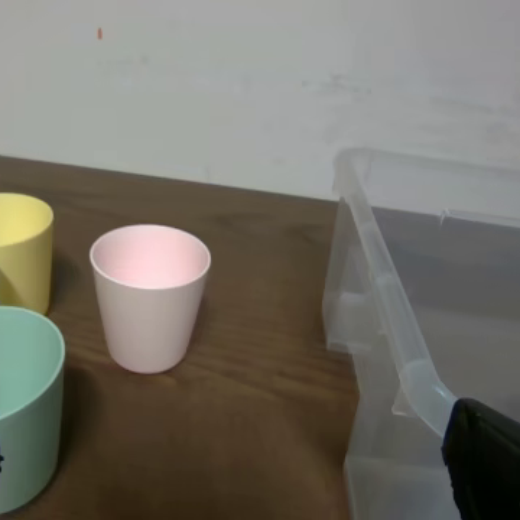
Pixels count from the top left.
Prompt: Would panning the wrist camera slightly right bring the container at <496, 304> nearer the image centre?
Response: Yes

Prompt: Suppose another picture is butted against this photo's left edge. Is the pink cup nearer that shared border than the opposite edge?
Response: Yes

